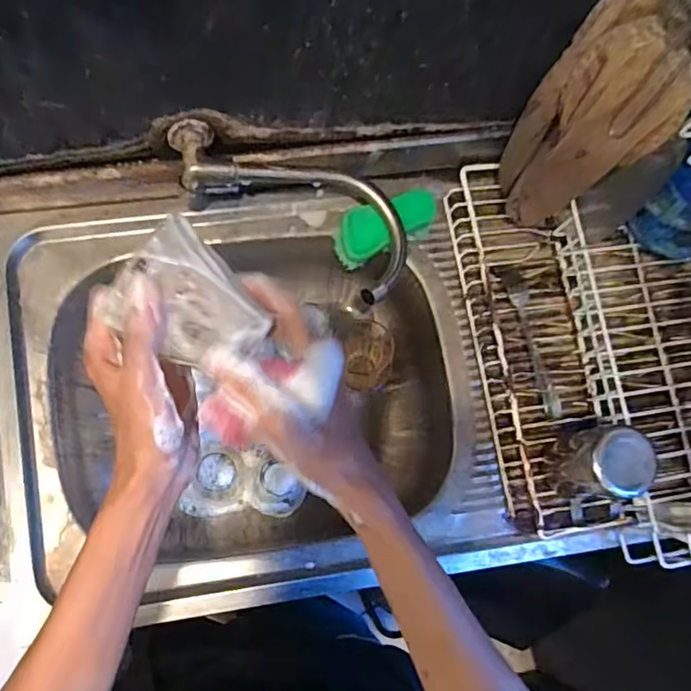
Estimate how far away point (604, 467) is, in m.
0.58
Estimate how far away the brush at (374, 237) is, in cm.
67.0
